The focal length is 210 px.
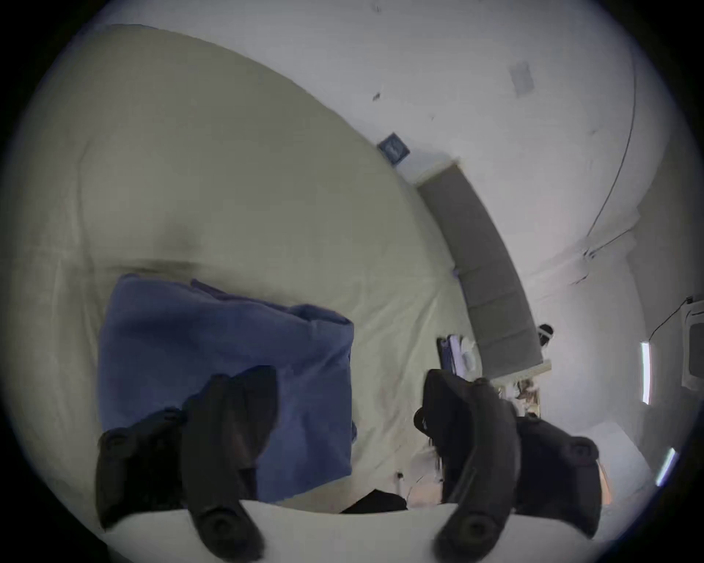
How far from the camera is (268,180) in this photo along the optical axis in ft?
0.842

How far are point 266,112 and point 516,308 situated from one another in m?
1.037

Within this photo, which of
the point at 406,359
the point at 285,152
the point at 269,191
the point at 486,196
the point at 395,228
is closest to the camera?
the point at 269,191

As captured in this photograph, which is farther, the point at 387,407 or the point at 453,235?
the point at 453,235

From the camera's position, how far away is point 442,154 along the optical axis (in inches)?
39.77

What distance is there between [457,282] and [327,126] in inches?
31.27

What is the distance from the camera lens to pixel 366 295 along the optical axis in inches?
13.50

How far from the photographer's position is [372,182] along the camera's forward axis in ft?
1.921

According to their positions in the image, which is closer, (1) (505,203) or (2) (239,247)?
(2) (239,247)

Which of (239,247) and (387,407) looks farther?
(387,407)

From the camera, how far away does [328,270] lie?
0.290 m

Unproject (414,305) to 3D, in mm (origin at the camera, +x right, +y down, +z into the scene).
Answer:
(145, 53, 474)

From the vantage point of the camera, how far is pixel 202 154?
7.01 inches

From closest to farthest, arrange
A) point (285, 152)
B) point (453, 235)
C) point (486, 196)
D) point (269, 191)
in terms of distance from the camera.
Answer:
point (269, 191) → point (285, 152) → point (453, 235) → point (486, 196)

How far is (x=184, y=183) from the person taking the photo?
0.155m

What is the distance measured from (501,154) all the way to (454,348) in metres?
1.318

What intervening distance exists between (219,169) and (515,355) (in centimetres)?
103.5

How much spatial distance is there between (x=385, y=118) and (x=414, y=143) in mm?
238

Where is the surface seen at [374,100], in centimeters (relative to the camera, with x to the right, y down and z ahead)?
(10.1, -82.3, 70.4)

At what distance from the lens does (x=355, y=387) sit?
253 mm

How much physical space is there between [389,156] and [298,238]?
1.025m

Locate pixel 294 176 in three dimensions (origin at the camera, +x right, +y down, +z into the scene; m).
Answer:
(-0.096, -0.174, 0.305)

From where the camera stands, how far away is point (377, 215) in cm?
50.3
